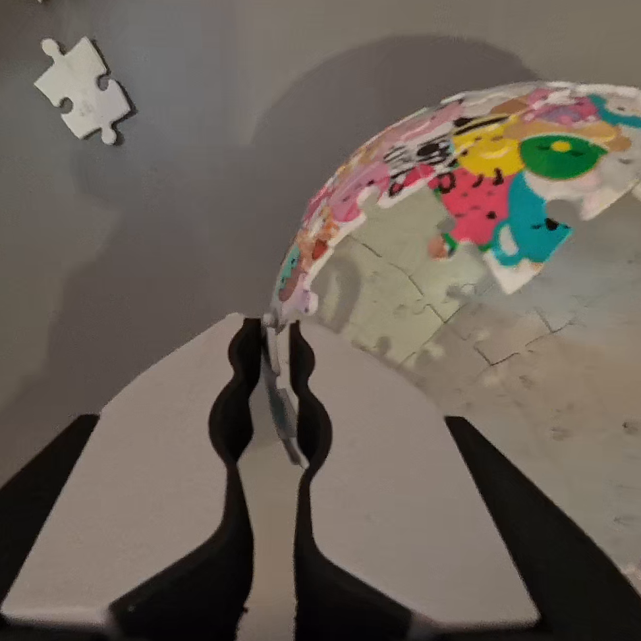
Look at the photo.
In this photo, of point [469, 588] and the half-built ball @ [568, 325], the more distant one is the half-built ball @ [568, 325].
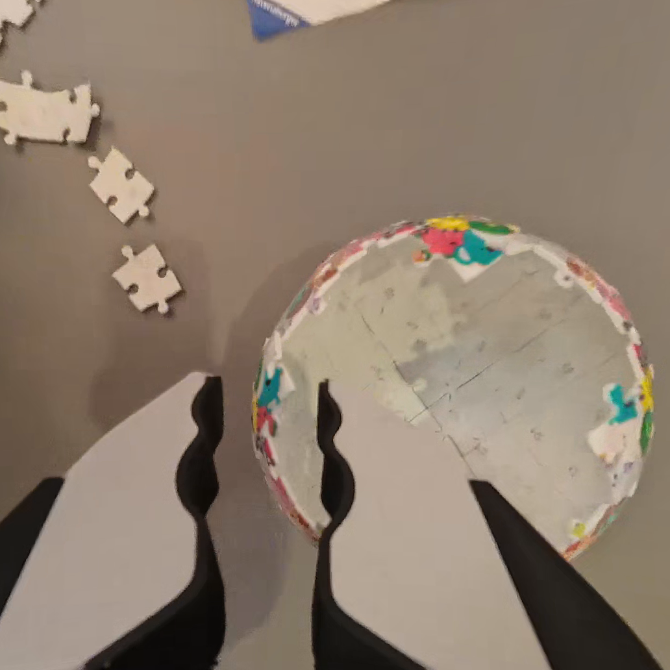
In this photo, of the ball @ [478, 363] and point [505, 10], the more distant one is point [505, 10].
